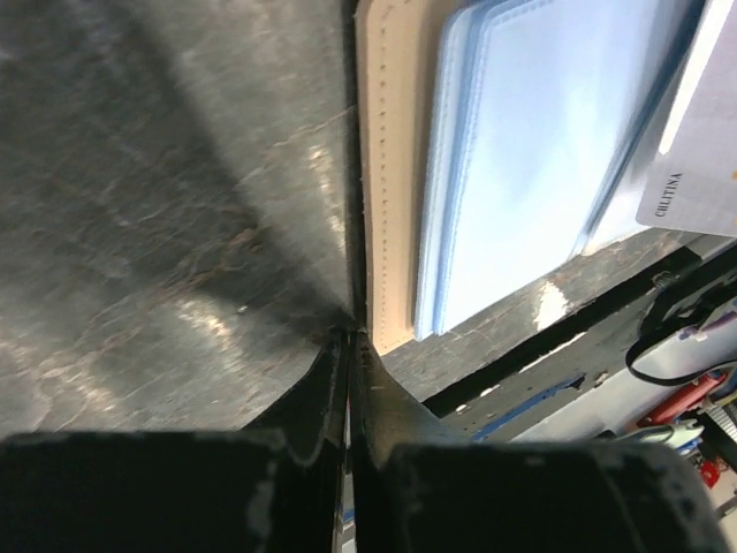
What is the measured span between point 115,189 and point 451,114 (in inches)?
2.41

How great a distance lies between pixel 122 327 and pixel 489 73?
0.089 m

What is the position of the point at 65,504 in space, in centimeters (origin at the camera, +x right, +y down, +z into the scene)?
(-1.9, 1.4, 3.0)

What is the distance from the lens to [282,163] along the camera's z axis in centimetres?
9.4

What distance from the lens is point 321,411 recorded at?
8.5 centimetres

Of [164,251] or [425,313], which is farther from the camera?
[425,313]

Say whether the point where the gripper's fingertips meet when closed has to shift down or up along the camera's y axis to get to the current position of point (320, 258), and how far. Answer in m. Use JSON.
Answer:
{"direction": "up", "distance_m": 0.023}

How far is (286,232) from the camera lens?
107mm

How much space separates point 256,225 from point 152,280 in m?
0.023

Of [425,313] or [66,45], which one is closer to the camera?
[66,45]

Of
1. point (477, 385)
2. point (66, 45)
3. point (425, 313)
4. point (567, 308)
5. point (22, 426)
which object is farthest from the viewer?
point (477, 385)

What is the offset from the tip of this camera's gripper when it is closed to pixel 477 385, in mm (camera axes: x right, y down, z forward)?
(60, 35, 101)

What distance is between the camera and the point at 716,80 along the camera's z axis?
10.9 cm

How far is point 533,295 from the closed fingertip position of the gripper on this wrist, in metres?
0.087

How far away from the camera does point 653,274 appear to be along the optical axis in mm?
267

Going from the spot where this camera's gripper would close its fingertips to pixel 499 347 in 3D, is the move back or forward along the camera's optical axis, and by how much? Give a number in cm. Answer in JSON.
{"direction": "forward", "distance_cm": 7.2}

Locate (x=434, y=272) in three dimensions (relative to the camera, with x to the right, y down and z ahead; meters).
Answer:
(0.017, -0.001, 0.128)

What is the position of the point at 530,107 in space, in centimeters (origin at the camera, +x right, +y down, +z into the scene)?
(3.3, -3.4, 10.2)

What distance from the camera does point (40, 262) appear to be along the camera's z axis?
8.4cm

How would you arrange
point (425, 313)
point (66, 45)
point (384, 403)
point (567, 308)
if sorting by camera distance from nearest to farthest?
point (66, 45)
point (384, 403)
point (425, 313)
point (567, 308)

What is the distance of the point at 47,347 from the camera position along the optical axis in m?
0.098

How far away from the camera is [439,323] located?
14.4cm

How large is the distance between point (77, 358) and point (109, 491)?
8.6 cm

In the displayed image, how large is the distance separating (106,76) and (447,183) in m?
0.066

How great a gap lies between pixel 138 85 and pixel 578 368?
0.963 feet

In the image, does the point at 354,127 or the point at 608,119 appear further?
the point at 608,119

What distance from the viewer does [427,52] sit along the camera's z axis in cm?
8.7
